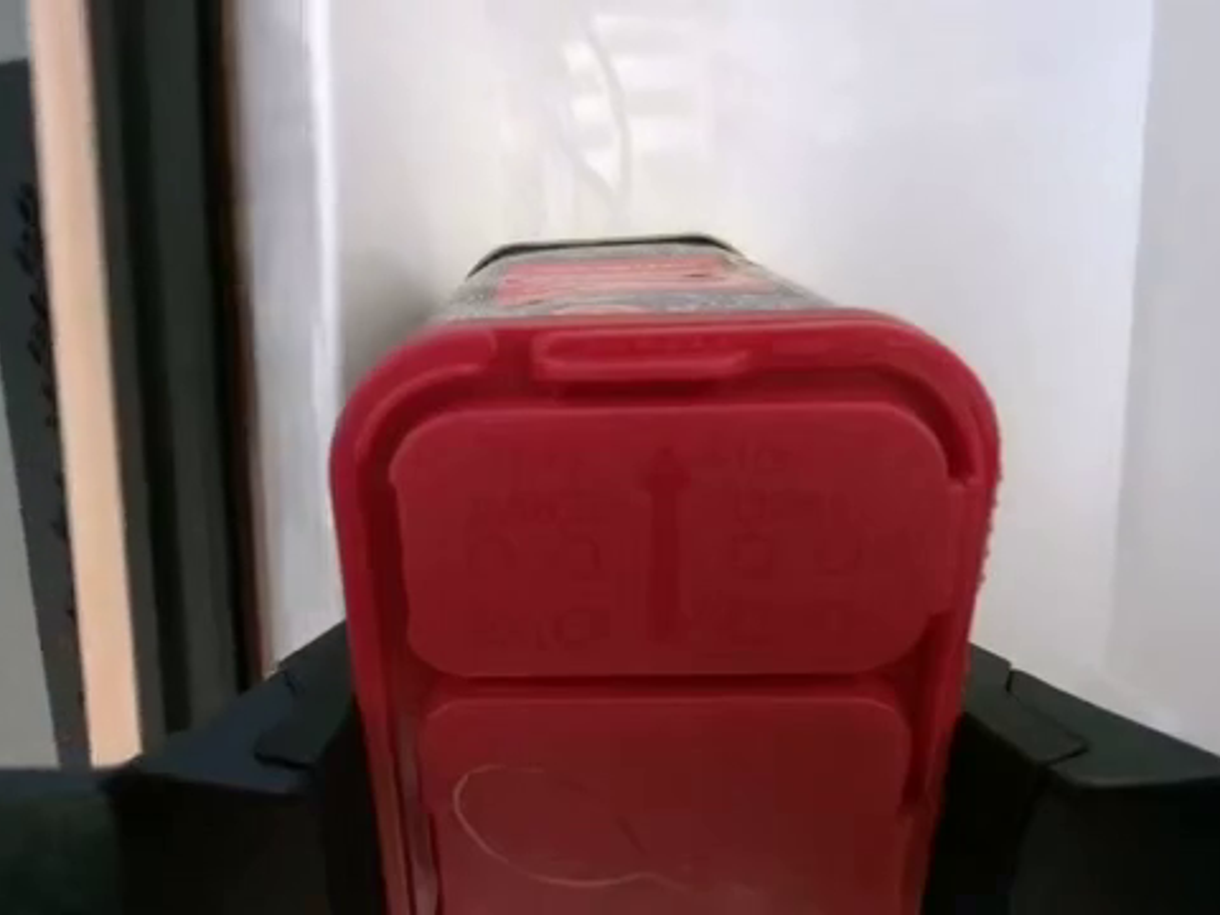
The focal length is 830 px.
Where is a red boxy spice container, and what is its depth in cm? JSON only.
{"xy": [662, 611], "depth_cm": 5.7}
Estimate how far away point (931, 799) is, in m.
0.068
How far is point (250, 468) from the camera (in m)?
0.181
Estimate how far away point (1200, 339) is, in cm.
15.7
